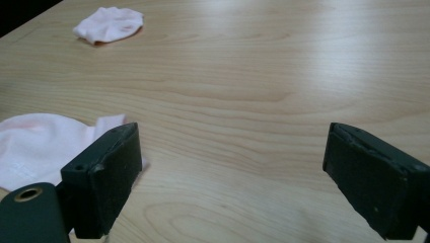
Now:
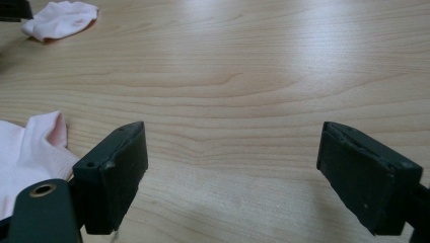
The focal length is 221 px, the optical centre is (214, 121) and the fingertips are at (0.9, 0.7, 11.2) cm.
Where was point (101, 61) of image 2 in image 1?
[153, 68]
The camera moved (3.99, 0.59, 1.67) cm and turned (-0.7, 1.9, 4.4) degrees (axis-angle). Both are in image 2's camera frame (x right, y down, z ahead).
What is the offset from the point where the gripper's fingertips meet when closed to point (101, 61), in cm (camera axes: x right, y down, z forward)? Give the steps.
In image 1: (153, 68)
Lens distortion: small
Corrected for the turn = (153, 68) rotated by (0.7, -1.9, -4.4) degrees = (141, 70)
Shift in x = 141 - 101 = 40 px
Pixels from centre = 141 - 214 = -73 px
Depth = (focal length * move right - pixels from centre * move ahead) / shift = (221 * 3.99 - (-73) * 1.67) / 40 = (881.79 - (-121.91)) / 40 = 1003.7 / 40 = 25.1 cm
Right of the camera = (x - centre x) * depth / focal length = (101 - 214) * 25.1 / 221 = -12.8 cm
Down from the camera = (y - centre y) * depth / focal length = (61 - 121) * 25.1 / 221 = -6.8 cm
Offset = (right, down, depth) - fingertips = (-12.8, -6.8, 25.1) - (0.9, 0.7, 11.2) = (-13.7, -7.5, 13.9) cm
Between the fingers? no
